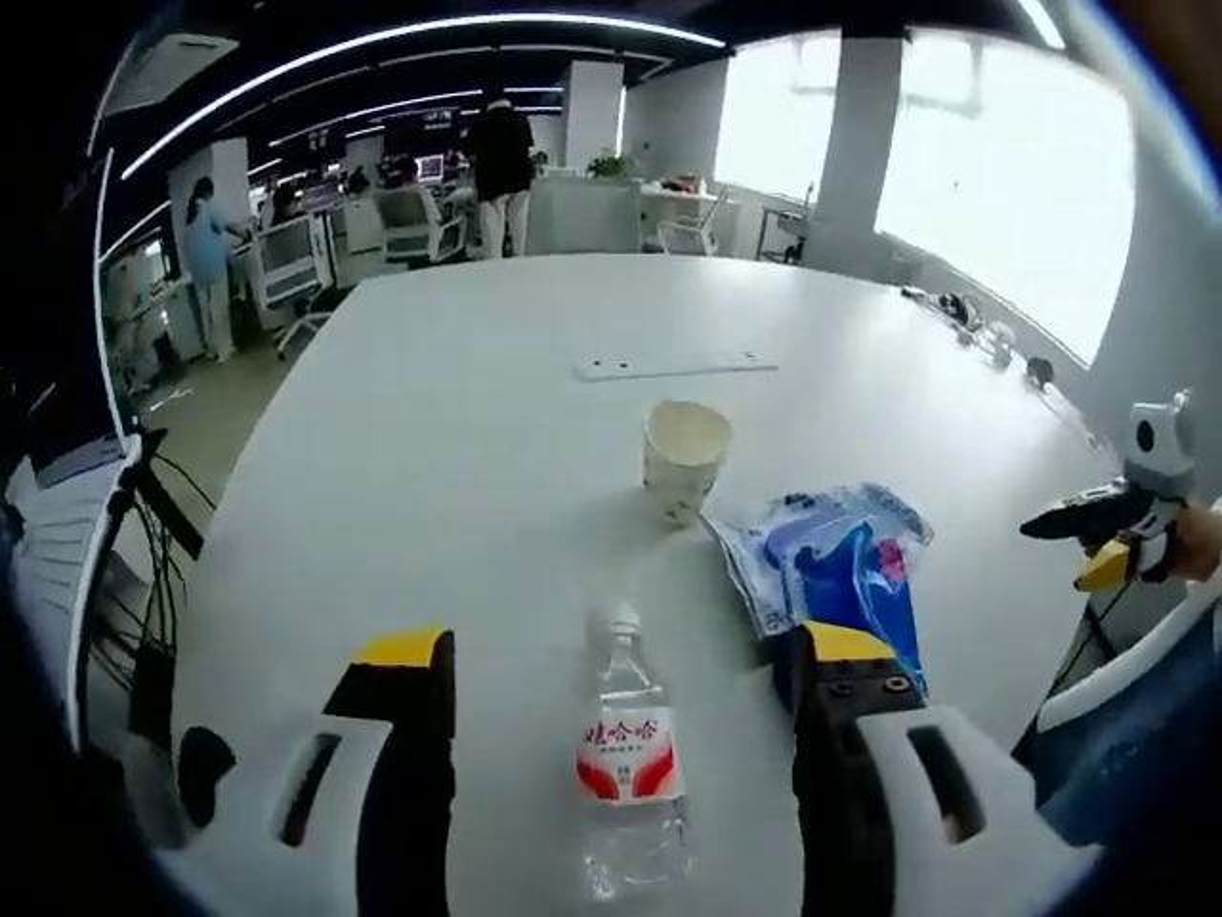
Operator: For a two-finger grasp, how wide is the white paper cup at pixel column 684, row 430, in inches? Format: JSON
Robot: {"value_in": 2.1}
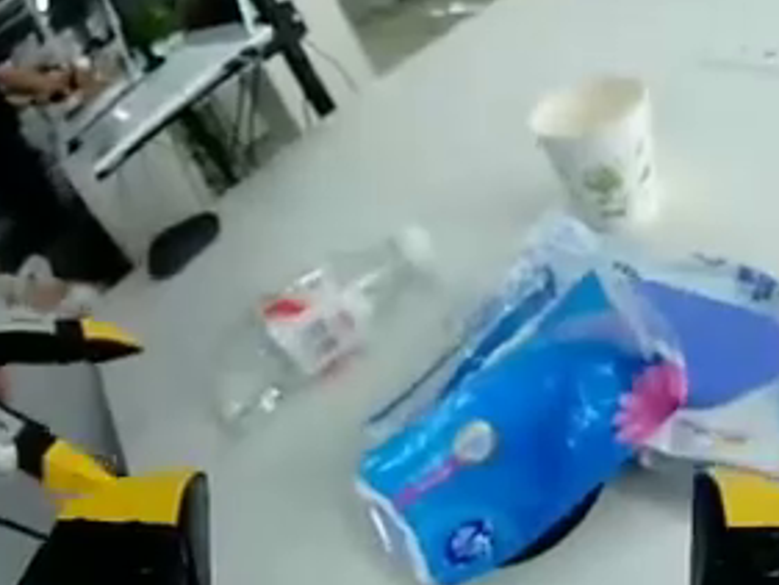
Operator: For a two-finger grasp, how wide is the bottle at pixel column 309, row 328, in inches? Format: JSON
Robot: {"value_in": 2.4}
